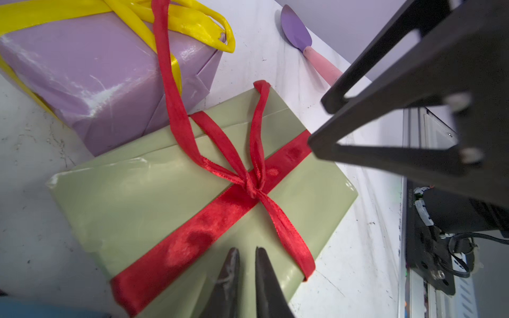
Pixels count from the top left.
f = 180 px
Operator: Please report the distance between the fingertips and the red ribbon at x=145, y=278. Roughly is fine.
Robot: Around 0.05 meters.
